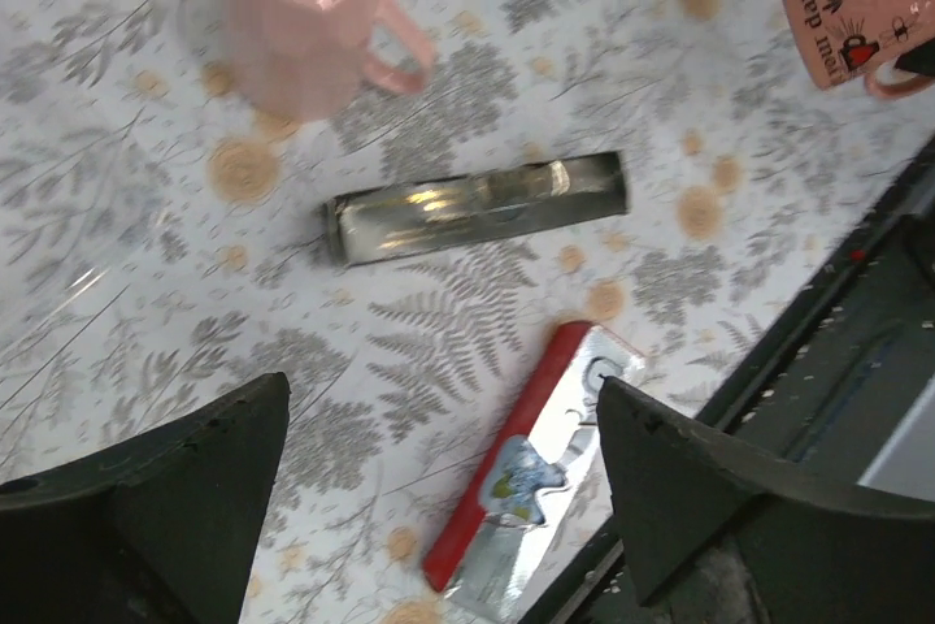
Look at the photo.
In terms of the image's left and right, which way does the pink mug @ [304, 59] go to reach the salmon-pink ceramic mug @ [855, 33]? right
Would a 8 centimeters advance of the gripper leave its fingertips short of the spot where they're even with the salmon-pink ceramic mug @ [855, 33]? yes
Hey, if I nudge the gripper 50 centimeters forward, are the fingertips going to end up past the pink mug @ [304, 59]? yes
